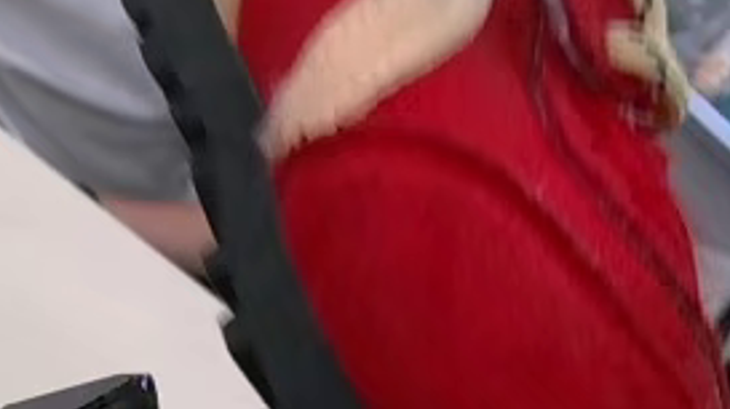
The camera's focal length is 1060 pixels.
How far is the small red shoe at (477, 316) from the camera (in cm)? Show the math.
True size ≈ 5.1 cm
Opposite edges: (244, 360), (693, 276)
Size in pixels = √((693 − 244)² + (360 − 276)²) = 457 px
Depth = focal length × true size / size in pixels = 1060 × 5.1 / 457 = 11.8 cm
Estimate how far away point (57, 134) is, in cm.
102.4
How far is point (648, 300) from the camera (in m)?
0.110
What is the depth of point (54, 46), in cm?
98.8
